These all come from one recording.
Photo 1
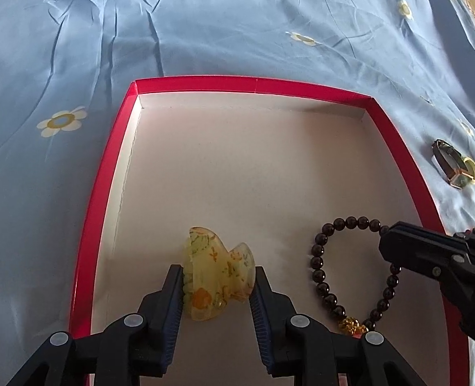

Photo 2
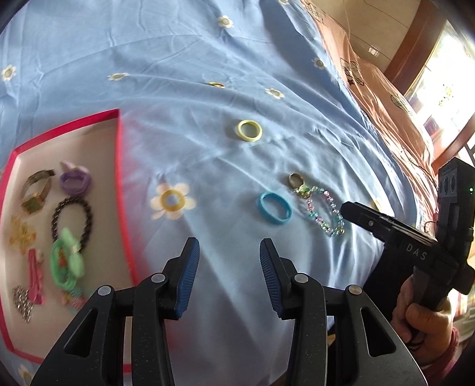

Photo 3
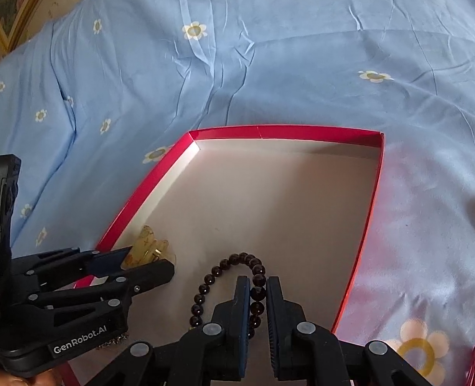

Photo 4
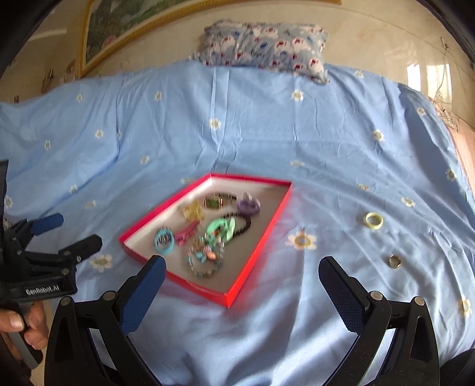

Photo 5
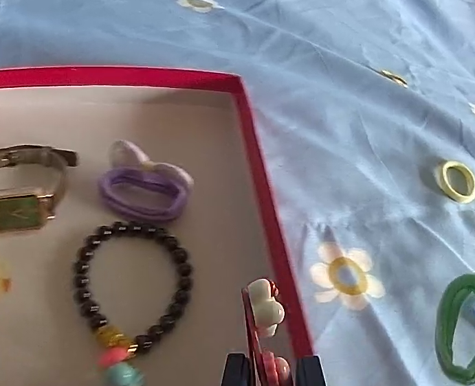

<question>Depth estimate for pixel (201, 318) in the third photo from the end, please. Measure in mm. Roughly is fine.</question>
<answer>About 138 mm.</answer>
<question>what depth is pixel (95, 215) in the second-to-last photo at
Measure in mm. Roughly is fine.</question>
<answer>About 366 mm.</answer>
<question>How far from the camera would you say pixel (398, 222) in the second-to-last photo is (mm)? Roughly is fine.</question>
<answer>About 254 mm.</answer>
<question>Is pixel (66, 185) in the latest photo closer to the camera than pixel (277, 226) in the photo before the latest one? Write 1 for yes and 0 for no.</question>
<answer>1</answer>
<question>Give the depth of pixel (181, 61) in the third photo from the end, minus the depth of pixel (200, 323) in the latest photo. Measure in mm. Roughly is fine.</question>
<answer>220 mm.</answer>
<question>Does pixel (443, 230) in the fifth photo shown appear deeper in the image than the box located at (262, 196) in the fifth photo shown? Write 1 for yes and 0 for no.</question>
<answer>1</answer>
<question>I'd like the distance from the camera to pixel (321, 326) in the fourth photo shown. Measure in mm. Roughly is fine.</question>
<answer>About 133 mm.</answer>
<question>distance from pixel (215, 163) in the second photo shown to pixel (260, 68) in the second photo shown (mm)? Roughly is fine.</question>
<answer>About 399 mm.</answer>
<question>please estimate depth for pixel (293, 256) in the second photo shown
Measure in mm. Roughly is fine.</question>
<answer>About 175 mm.</answer>
